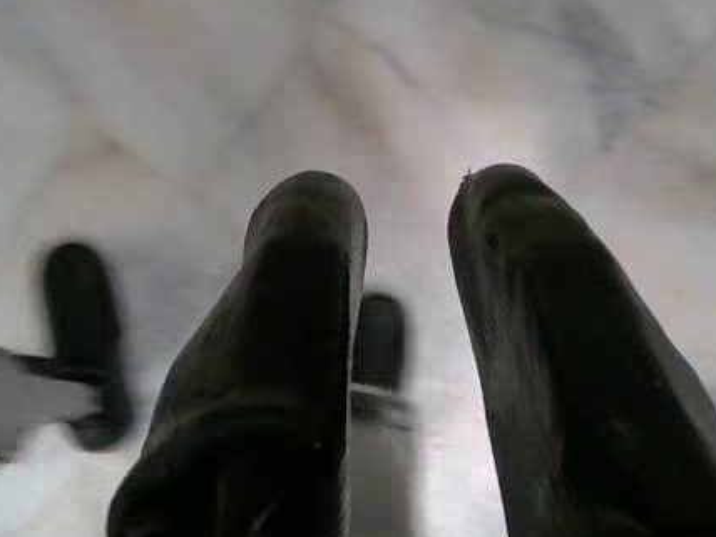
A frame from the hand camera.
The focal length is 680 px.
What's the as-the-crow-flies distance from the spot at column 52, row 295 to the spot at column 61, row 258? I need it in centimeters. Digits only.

3.4

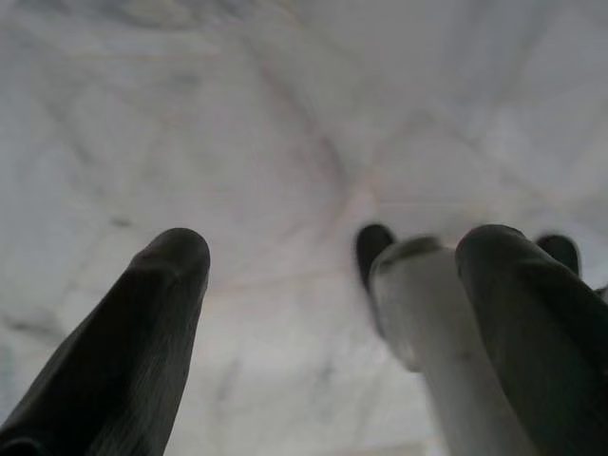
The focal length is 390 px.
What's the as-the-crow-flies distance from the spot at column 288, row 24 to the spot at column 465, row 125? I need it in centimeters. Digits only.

30.6

